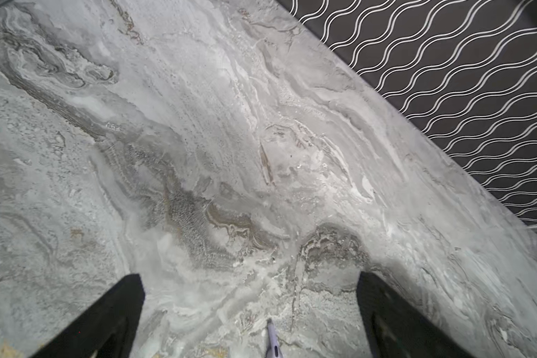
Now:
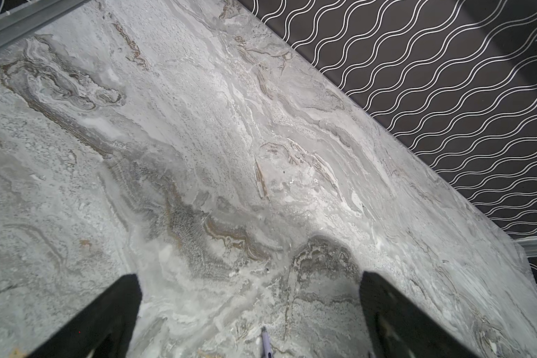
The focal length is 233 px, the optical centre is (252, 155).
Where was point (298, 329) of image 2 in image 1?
[306, 320]
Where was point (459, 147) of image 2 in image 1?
[477, 130]
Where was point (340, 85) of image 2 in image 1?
[351, 64]
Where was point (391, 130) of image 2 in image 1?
[404, 112]
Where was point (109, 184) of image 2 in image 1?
[102, 169]
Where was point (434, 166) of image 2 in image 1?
[448, 150]
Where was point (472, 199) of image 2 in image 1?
[486, 184]
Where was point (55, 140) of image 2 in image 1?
[41, 121]
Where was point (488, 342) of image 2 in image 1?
[499, 330]
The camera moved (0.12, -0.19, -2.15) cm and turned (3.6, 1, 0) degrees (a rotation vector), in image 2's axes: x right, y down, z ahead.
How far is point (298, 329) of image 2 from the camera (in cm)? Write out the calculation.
Same point in image 1: (306, 320)
Lens distortion: small, but non-square pixels can throw off triangulation
Depth by eye ≈ 25.6 cm
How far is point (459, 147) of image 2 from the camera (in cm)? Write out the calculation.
Same point in image 1: (477, 130)
Lens distortion: small
With the camera's turn undone = (477, 130) rotated by (-3.6, -1, 0) degrees = (468, 145)
Shift in x = 468 - 459 = 9 px, too small to triangulate
Depth by eye ≈ 55.8 cm
